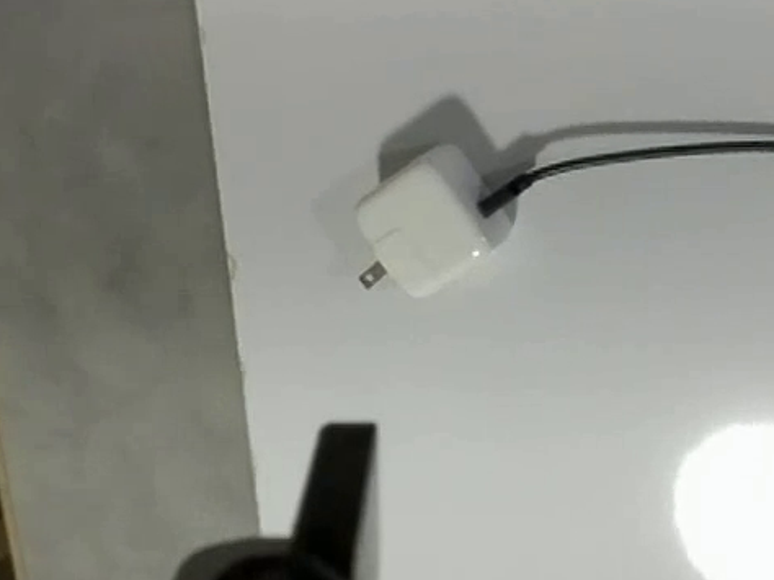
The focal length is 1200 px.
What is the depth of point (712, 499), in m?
0.491
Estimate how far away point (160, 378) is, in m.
0.591
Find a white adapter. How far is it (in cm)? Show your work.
Pixel: (430, 236)
Edge pixels: (382, 181), (459, 276)
Size in pixels = √((459 − 382)² + (276 − 181)²) = 122 px
Real size ≈ 4.6 cm
Depth = focal length × real size ÷ size in pixels = 1200 × 4.6 ÷ 122 = 45.2 cm
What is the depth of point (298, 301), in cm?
52.9
